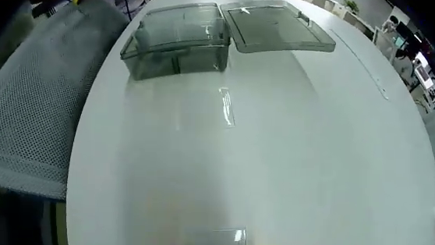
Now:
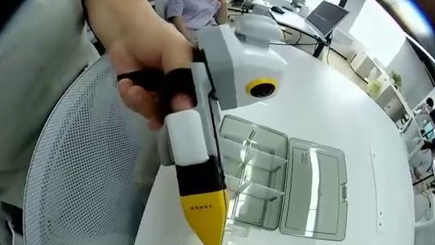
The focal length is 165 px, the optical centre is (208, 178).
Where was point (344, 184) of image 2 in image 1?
[301, 16]
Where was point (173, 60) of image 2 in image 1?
out of view
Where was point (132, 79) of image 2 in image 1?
moved
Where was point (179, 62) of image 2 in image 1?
out of view
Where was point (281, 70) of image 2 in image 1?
out of view
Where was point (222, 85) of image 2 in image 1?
out of view
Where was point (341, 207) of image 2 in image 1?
[307, 26]
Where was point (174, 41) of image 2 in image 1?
out of view
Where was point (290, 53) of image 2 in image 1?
out of view
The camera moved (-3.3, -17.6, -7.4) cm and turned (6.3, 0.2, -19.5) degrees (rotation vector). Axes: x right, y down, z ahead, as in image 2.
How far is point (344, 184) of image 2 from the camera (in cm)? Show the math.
Same point in image 1: (301, 16)
Lens distortion: too large to triangulate
Estimated depth ~ 21.0 cm
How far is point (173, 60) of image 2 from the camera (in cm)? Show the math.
Same point in image 1: out of view, so can't triangulate
Estimated depth ~ 9.1 cm
